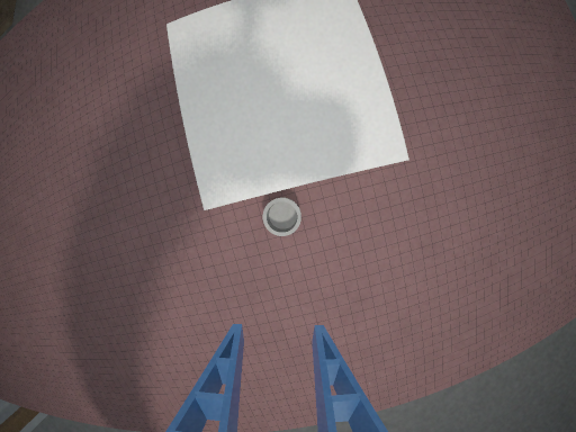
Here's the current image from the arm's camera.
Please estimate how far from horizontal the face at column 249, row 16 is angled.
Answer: 0 deg
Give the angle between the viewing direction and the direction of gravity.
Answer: 8 deg
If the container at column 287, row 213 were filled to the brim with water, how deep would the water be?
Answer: 1.8 cm
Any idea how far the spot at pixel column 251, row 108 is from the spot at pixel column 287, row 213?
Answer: 11.7 cm
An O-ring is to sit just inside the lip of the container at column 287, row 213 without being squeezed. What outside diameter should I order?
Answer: 3.2 cm
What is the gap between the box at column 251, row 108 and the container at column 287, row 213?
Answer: 0.7 cm
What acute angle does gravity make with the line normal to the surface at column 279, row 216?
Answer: 0 deg
